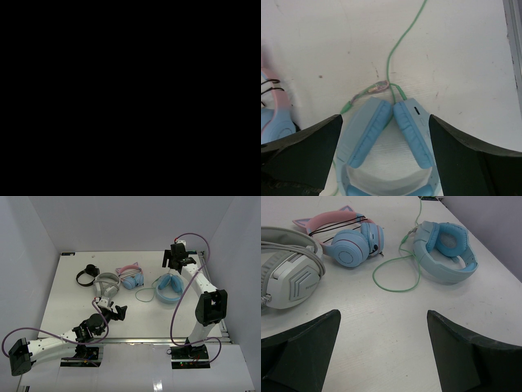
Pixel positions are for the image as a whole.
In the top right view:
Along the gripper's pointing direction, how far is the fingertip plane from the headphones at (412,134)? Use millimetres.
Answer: Roughly 34 mm ahead of the tips.
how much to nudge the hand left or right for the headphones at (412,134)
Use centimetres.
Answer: Should be 3.8 cm right.
